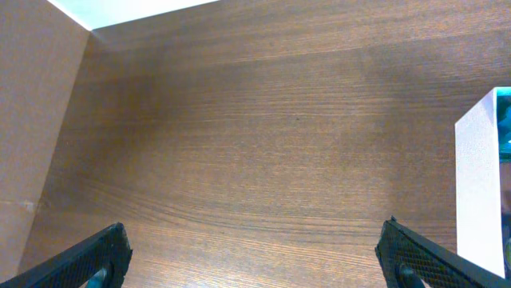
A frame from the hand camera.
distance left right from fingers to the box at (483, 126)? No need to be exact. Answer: Right: 21 centimeters
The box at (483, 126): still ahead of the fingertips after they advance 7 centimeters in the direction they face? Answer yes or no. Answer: Yes
